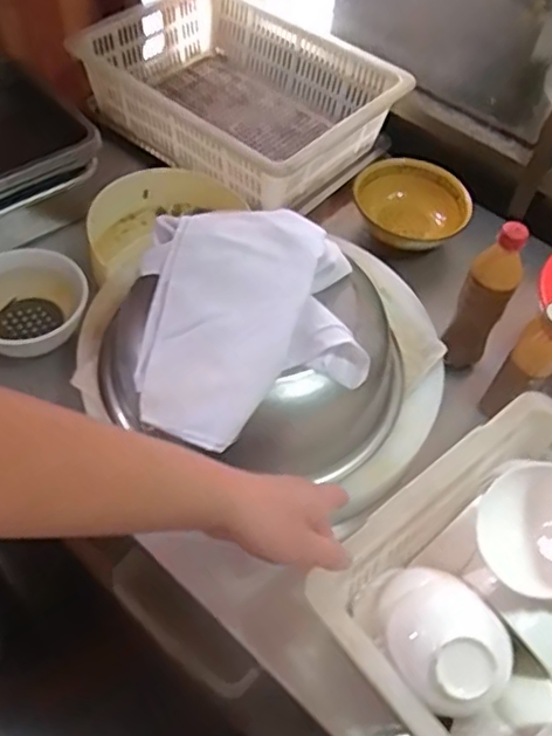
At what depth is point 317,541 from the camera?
57.4cm

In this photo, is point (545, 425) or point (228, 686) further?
point (228, 686)

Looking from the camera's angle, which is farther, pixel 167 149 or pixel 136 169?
pixel 167 149

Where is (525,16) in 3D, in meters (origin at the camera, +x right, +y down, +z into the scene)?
(0.412, -0.579, 1.150)

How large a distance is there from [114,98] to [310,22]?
61.0 centimetres

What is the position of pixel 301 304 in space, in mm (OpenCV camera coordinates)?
(27, -67, 745)

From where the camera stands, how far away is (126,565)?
1.109m

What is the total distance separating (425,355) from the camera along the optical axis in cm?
92.3

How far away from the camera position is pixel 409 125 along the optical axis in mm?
1222

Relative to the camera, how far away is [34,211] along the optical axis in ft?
3.353

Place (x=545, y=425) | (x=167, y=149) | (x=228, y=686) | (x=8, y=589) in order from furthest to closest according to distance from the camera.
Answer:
(x=8, y=589)
(x=167, y=149)
(x=228, y=686)
(x=545, y=425)

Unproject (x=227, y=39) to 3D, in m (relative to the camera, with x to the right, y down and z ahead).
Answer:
(-0.097, -0.655, 1.376)

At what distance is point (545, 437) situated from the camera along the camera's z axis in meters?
0.809

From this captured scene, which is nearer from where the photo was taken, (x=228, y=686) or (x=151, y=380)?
(x=151, y=380)

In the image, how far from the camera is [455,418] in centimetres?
97.6

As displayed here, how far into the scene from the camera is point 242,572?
30.91 inches

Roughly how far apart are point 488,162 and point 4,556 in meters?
1.252

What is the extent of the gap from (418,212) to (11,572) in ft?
3.715

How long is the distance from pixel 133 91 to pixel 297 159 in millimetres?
343

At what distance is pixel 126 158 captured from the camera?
107.6 cm

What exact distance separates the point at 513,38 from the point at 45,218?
32.47 inches

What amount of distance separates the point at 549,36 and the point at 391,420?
80.8 cm

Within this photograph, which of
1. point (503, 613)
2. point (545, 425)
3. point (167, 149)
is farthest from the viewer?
point (167, 149)
